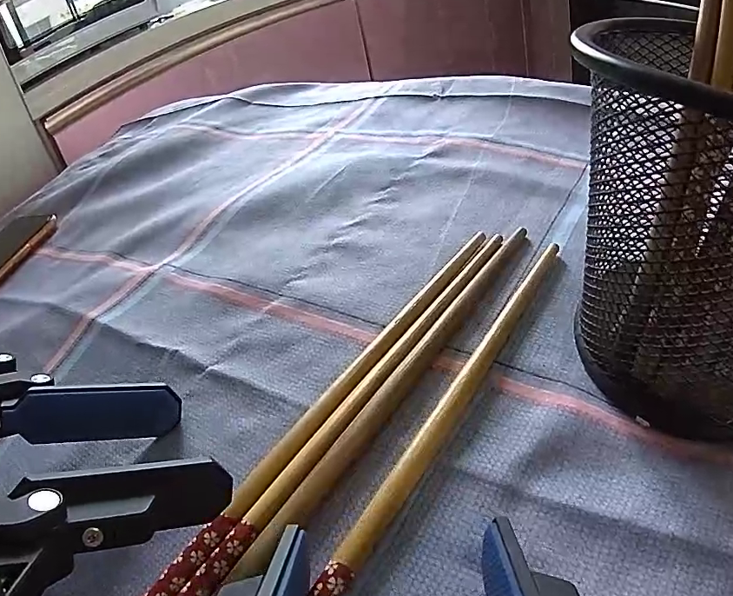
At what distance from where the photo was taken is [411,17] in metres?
1.244

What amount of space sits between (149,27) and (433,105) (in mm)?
670

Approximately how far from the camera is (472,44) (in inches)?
61.22

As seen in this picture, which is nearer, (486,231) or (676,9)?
(486,231)

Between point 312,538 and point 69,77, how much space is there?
727 millimetres

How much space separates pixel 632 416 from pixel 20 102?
652 mm

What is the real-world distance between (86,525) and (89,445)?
0.085 meters

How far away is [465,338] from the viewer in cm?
17.4

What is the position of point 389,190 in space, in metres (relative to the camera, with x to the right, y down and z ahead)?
(0.011, -0.053, 0.261)

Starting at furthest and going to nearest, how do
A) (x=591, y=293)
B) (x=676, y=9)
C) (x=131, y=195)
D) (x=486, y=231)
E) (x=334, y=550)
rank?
(x=676, y=9)
(x=131, y=195)
(x=486, y=231)
(x=591, y=293)
(x=334, y=550)

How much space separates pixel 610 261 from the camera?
0.129 m

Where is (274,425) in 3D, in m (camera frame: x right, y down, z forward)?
(-0.029, 0.039, 0.162)

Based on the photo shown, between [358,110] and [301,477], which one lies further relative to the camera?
[358,110]

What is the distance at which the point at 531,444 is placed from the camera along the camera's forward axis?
0.446ft

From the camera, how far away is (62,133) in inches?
24.41

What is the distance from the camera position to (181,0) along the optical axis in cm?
90.0

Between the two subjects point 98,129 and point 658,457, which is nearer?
point 658,457

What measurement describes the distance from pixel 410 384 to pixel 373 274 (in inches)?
2.47

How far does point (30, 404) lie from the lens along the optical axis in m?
0.138

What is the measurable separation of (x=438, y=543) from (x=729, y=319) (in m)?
0.091

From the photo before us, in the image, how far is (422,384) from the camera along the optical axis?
0.532ft

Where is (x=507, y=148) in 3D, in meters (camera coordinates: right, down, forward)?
(0.074, -0.083, 0.275)

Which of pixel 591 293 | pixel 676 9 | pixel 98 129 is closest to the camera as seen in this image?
pixel 591 293
